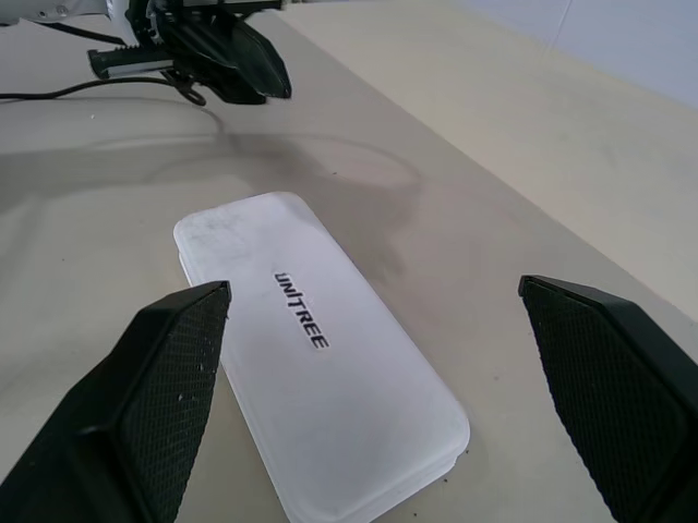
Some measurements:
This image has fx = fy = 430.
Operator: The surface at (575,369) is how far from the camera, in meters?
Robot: Around 0.08 m
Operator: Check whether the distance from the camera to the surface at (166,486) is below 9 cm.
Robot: Yes
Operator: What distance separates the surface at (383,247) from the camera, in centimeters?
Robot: Around 31 cm
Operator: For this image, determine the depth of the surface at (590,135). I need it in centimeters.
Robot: Around 49 cm
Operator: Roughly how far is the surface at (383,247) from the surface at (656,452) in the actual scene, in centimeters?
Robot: Around 25 cm
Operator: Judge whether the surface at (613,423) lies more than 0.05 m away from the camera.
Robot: Yes
